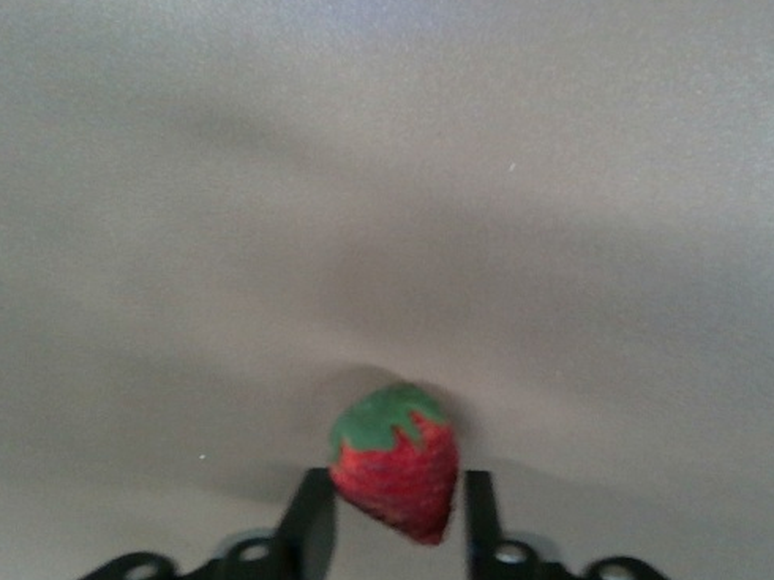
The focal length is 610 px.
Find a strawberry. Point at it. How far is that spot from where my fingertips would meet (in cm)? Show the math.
Where the fingertips would meet: pixel (402, 506), depth ≈ 16.4 cm
Strawberry: pixel (395, 467), depth ≈ 14.0 cm
Ahead = object depth − fingertip depth = 14.0 − 16.4 = -2.4 cm
Right of the fingertips ≈ 0.0 cm
Down from the fingertips ≈ -1.8 cm
Distance = √(ahead² + right² + down²) = √((-2.4)² + 0.0² + (-1.8)²) = 3.0 cm
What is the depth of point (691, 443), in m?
0.167
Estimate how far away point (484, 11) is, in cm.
13.7
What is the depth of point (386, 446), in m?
0.140
